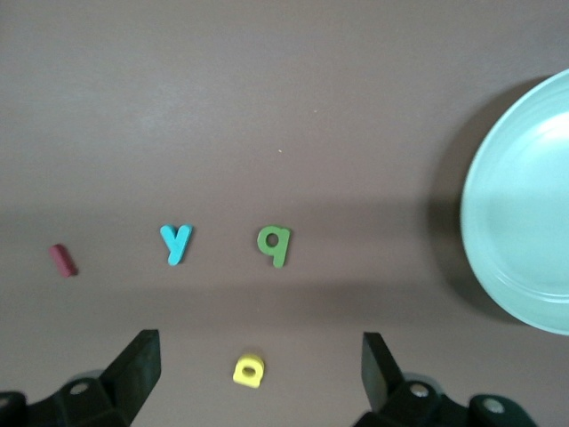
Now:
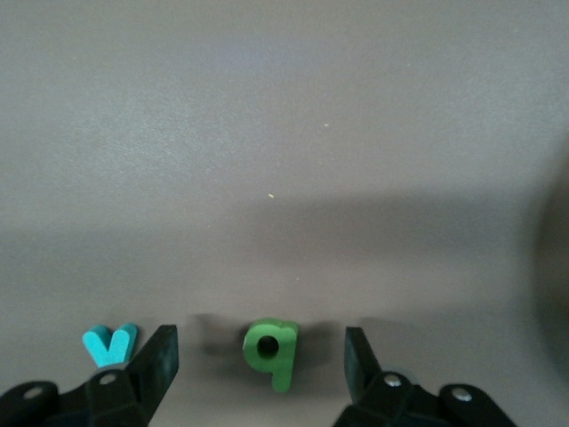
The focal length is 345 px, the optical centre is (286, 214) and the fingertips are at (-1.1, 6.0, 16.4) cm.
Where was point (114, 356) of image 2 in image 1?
[179, 241]
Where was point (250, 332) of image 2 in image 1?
[262, 231]
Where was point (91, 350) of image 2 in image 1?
[165, 237]
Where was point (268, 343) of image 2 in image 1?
[272, 237]
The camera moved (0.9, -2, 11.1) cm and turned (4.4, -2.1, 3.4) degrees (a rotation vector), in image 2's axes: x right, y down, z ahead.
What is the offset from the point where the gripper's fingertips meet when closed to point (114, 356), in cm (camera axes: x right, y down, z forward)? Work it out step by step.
Same point in image 1: (179, 241)
Lens distortion: small
Corrected for the turn = (179, 241) rotated by (-4.4, 2.1, -3.4) degrees = (194, 273)
Parallax in y = 273 - 356 = -83 px
Pixels from centre = 273 - 214 = 59 px
Depth = (focal length · move down - pixels from centre · move ahead) / parallax = (345 · (-2) - 59 · 11.1) / (-83) = (-690 - 654.9) / (-83) = -1344.9 / (-83) = 16.2 cm
Right of the camera = (x - centre x) · depth / focal length = (114 - 286) · 16.2 / 345 = -8.1 cm
Down from the camera = (y - centre y) · depth / focal length = (356 - 214) · 16.2 / 345 = 6.7 cm
From the fingertips = (right, down, depth) - fingertips = (-8.1, 6.7, 16.2) - (-1.1, 6.0, 16.4) = (-7.0, 0.7, -0.2) cm
Is that point where the fingertips would close? no
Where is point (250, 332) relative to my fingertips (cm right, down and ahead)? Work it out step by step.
Same point in image 1: (262, 231)
Lens distortion: small
Corrected for the turn = (262, 231) rotated by (-4.4, 2.1, -3.4) degrees = (276, 259)
Parallax in y = 259 - 332 = -73 px
Pixels from centre = 259 - 214 = 45 px
Depth = (focal length · move down - pixels from centre · move ahead) / parallax = (345 · (-2) - 45 · 11.1) / (-73) = (-690 - 499.5) / (-73) = -1189.5 / (-73) = 16.3 cm
Right of the camera = (x - centre x) · depth / focal length = (250 - 286) · 16.3 / 345 = -1.7 cm
Down from the camera = (y - centre y) · depth / focal length = (332 - 214) · 16.3 / 345 = 5.6 cm
From the fingertips = (right, down, depth) - fingertips = (-1.7, 5.6, 16.3) - (-1.1, 6.0, 16.4) = (-0.6, -0.4, -0.1) cm
Is that point where the fingertips would close? yes
